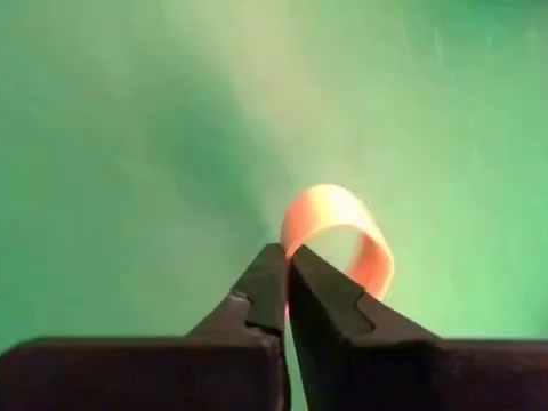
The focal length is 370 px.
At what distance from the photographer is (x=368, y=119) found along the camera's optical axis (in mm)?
179

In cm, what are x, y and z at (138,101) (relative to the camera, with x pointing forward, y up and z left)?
(15.7, 4.6, 5.9)

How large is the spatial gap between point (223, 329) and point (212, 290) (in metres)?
0.131

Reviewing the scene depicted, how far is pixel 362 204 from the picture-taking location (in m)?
0.190

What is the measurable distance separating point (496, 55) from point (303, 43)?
3.72 inches

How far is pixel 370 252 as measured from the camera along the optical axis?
193 mm

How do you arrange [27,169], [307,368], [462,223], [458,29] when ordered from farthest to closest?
[462,223] > [458,29] > [27,169] > [307,368]

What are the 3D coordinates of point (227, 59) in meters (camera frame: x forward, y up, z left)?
(0.160, 0.064, 0.020)

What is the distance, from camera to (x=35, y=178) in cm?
15.7

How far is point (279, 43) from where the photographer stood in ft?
0.533

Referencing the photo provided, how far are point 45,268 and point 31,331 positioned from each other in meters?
0.035

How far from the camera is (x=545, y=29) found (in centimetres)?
18.3

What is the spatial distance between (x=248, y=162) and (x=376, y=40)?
0.080 m

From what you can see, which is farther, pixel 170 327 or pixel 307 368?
pixel 170 327

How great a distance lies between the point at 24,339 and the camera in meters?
0.175

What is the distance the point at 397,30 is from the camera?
0.171 metres
